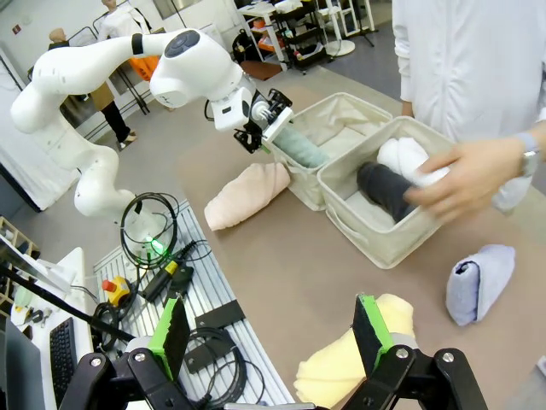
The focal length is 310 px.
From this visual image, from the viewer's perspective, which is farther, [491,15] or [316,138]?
[316,138]

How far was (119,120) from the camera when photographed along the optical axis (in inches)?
126.62

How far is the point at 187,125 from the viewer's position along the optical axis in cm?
320.6

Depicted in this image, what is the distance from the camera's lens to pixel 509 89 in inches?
16.41

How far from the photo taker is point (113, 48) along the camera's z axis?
0.54 m

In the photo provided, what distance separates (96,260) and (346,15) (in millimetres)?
3789

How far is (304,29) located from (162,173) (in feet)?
6.80

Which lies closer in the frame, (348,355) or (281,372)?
(348,355)

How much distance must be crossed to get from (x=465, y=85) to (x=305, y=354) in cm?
62.1

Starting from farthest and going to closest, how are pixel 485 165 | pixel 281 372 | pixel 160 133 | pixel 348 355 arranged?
pixel 160 133 → pixel 281 372 → pixel 348 355 → pixel 485 165

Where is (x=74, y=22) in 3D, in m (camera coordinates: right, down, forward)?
(-2.467, -2.344, 2.739)

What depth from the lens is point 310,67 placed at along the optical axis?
3093 millimetres

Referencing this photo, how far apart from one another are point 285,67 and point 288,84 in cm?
38.6

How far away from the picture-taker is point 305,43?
2977mm

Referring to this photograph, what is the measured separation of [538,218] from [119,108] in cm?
489.2

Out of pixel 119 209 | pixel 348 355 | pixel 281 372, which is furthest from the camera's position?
pixel 119 209

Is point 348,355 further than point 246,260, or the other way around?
point 246,260

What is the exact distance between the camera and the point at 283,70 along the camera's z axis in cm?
326.2

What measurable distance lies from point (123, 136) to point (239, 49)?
69.41 inches

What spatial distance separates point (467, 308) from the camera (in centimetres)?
43.3

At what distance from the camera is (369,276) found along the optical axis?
23.89 inches

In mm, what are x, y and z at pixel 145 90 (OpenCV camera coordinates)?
(-1863, -1756, 4011)

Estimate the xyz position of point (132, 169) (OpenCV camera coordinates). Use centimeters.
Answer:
(-151.1, -45.0, 306.9)
